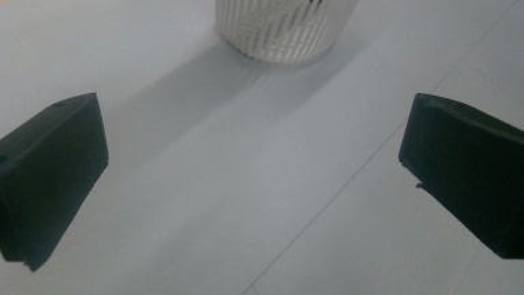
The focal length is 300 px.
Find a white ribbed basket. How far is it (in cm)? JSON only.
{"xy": [285, 6], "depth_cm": 19.7}
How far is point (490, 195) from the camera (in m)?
0.07
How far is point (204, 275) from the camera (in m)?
0.17
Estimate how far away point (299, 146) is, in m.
0.22
